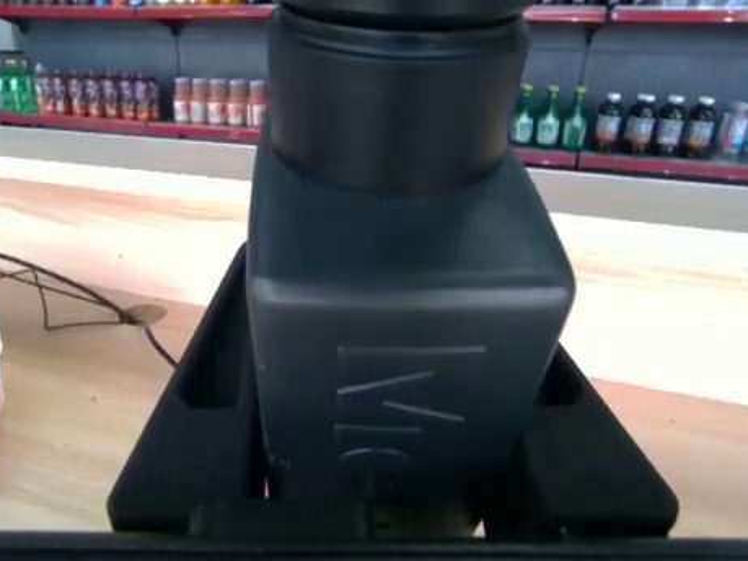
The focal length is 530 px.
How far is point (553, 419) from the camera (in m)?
0.079
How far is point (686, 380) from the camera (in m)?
0.402
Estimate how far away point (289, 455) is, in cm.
7.4
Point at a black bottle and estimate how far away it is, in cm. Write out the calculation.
Position in the image: (673, 113)
Endpoints: (665, 155), (675, 95)
Apparent span = √((675 − 665)² + (155 − 95)²) = 61 px
Physical span ≈ 16.7 cm
Depth = focal length × physical span / apparent span = 530 × 16.7 / 61 = 145.1 cm
